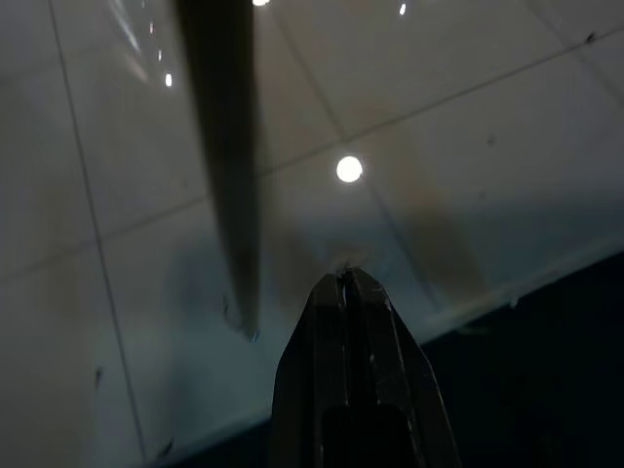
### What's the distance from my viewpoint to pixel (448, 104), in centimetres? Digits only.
96.1

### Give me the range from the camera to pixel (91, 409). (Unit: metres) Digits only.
0.775

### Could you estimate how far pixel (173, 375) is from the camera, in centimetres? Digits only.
78.4

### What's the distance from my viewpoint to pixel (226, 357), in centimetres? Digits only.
79.1

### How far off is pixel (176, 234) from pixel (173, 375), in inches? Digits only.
11.5

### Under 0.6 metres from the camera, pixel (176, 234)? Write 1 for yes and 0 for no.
0

